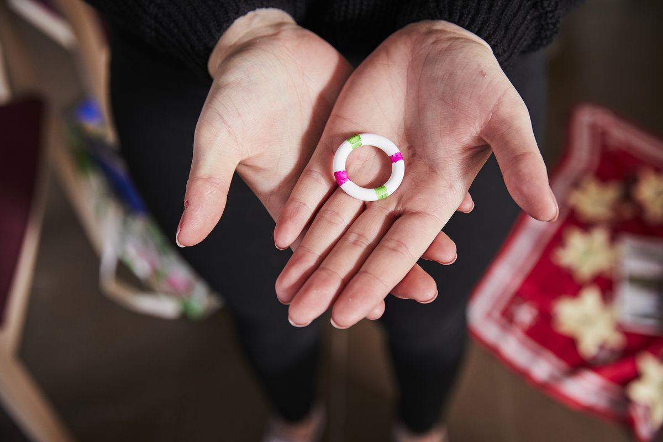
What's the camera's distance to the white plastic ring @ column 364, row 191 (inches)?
Roughly 15.2in.
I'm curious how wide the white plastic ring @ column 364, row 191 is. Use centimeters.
The white plastic ring @ column 364, row 191: about 3.8cm.
